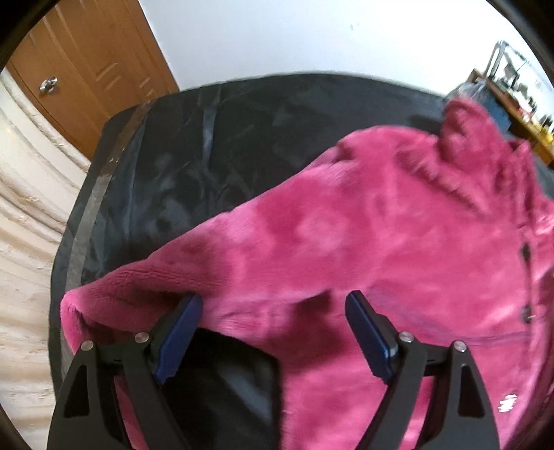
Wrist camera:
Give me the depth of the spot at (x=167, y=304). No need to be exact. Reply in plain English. From where the picture was taken, the spot at (x=167, y=304) is about 0.11 m away.
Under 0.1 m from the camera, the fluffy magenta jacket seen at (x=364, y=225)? nope
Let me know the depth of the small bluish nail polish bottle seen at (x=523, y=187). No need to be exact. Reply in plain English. I can't find the small bluish nail polish bottle in this picture.
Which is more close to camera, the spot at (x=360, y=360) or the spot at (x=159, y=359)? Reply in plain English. Of the spot at (x=360, y=360) and the spot at (x=159, y=359), nearest the camera position is the spot at (x=159, y=359).
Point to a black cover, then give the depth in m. (x=207, y=155), 0.20 m
